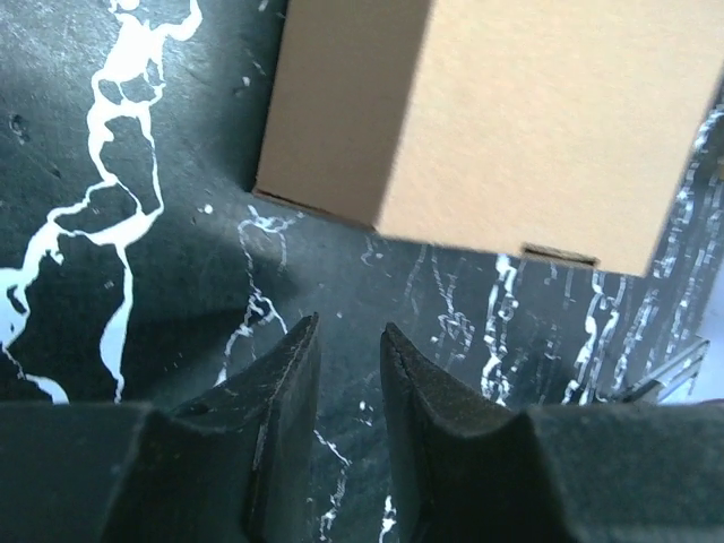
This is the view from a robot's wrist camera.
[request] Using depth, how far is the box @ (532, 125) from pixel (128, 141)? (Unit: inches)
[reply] ~4.3 in
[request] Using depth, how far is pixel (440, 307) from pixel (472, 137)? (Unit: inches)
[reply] ~5.0 in
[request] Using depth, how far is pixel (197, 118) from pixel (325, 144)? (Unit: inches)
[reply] ~1.6 in
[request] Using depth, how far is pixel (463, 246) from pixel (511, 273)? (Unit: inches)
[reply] ~6.0 in
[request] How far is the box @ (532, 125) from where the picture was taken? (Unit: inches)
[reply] ~4.7 in
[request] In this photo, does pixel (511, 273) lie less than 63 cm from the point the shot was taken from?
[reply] Yep
